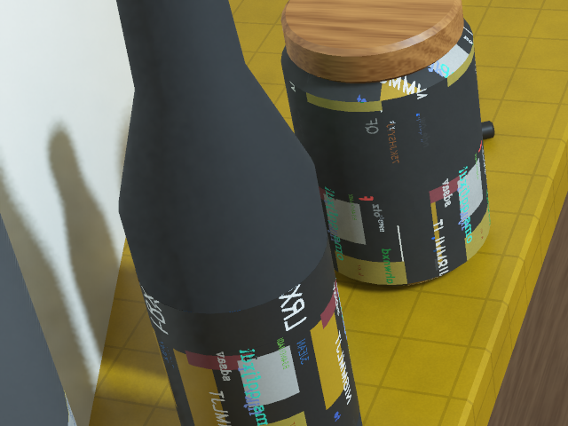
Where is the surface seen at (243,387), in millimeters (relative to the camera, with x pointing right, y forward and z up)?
(-12, 439, -53)

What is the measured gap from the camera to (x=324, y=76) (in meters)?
0.534

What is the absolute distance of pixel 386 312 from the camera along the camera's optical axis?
0.580 meters

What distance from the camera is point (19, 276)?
314 millimetres

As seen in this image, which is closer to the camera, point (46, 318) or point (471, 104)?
point (46, 318)

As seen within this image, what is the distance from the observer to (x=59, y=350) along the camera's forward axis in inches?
20.83

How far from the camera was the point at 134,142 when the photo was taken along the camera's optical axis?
0.408m

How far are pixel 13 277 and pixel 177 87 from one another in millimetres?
98

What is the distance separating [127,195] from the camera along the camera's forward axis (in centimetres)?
41.8

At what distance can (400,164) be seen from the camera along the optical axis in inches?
21.53

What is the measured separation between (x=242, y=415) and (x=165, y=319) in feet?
0.134

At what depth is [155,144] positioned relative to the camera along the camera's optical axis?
40.1 centimetres

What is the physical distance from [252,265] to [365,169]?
14.7 cm

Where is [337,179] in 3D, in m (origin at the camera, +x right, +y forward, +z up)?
(0.021, 0.559, 0.013)

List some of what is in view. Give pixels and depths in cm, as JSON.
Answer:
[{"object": "jar", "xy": [390, 132], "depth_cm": 53.8}]

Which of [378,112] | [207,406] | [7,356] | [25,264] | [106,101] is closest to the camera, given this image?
[7,356]

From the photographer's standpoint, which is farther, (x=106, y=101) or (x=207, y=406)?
(x=106, y=101)

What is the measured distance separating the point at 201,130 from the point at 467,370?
7.72 inches
